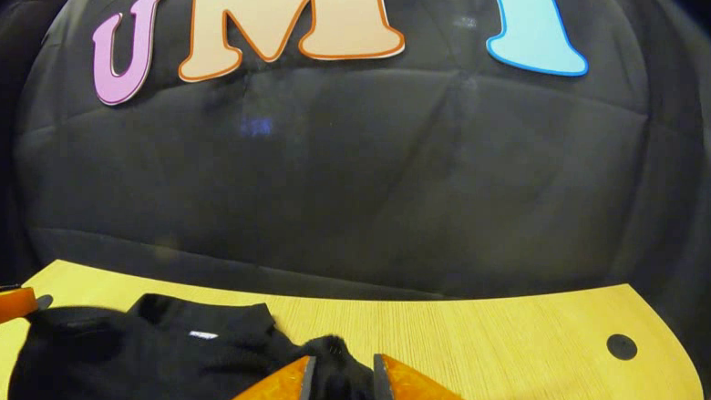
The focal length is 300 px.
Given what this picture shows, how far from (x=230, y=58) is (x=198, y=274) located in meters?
0.432

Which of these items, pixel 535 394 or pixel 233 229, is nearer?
pixel 535 394

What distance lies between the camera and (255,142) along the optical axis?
1.367 ft

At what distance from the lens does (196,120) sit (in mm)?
421

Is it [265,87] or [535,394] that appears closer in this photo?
[535,394]

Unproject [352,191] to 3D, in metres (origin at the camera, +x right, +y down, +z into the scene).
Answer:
(-0.004, -0.014, 0.415)

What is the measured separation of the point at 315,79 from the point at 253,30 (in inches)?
5.72

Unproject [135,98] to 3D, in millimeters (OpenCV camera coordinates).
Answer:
(-393, -238, 416)

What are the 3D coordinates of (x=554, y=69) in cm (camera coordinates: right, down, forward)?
(28.4, -22.9, 32.3)

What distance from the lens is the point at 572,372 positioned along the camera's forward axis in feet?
0.608

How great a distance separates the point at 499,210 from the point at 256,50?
0.431 metres

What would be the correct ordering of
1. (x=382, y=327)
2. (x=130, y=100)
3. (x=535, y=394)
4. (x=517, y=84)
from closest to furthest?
(x=535, y=394)
(x=382, y=327)
(x=517, y=84)
(x=130, y=100)

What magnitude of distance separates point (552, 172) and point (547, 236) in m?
0.107

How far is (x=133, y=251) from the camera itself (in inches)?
19.53

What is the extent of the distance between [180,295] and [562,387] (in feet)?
1.493

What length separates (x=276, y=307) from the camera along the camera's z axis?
31.3 cm

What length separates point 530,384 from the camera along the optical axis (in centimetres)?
18.1

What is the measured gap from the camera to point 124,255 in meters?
0.501

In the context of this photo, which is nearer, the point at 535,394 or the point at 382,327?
the point at 535,394

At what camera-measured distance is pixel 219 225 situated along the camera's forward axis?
0.462m

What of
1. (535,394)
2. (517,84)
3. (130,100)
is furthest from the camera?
(130,100)

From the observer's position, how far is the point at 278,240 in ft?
1.479

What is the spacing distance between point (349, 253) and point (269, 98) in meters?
0.283
